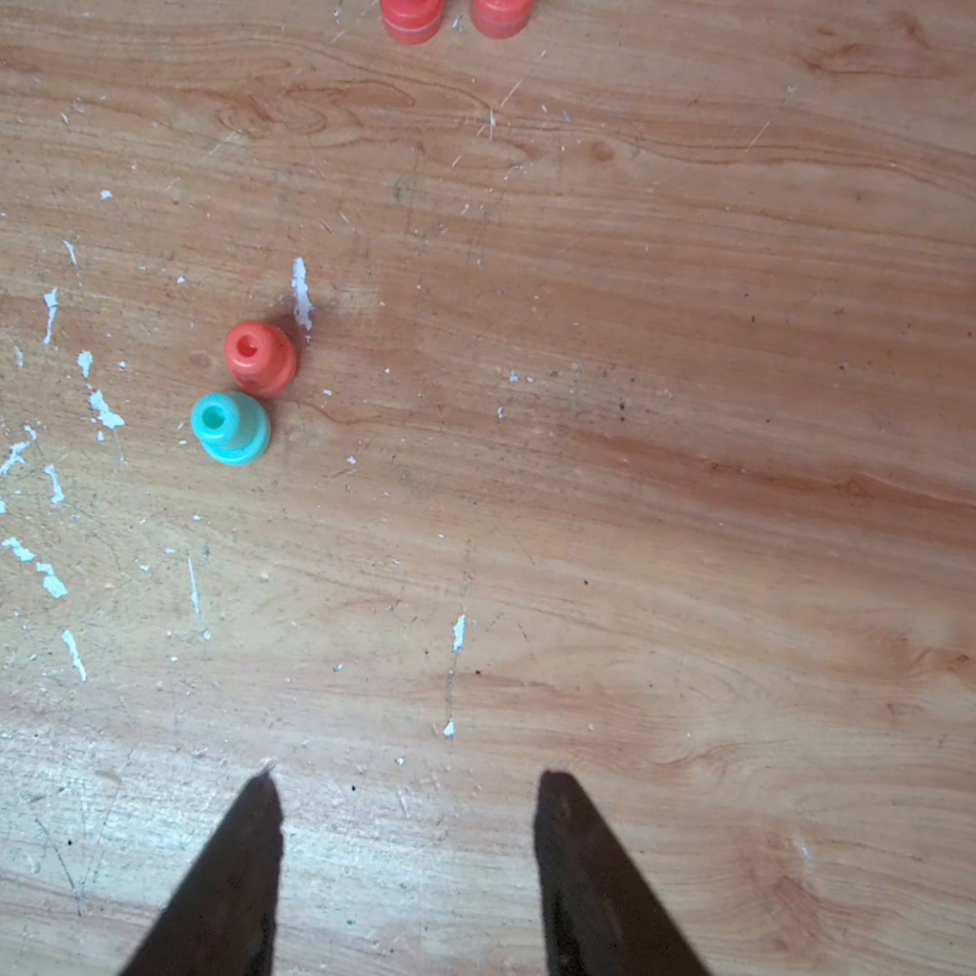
**How far is the red stamp at pixel x=259, y=360 from where the picture was taken? Reply in plain English.**
Maybe 22.5 cm.

**Robot, how far up or down in your own frame do you need to shift to line up with the red stamp at pixel x=259, y=360? Reply in plain English.**
Move 1.3 cm up.

**Checking alignment with the teal stamp at pixel x=228, y=428: does the arm go left or right? Reply in plain English.**
For the teal stamp at pixel x=228, y=428, it's left.

**Should the jaws be shifted right to match up with the red stamp at pixel x=259, y=360? Yes or no?**
no

**How far is the teal stamp at pixel x=228, y=428 in front of your fingers, counting only the direction they point? Reply in plain English.**
The teal stamp at pixel x=228, y=428: 13.8 cm.

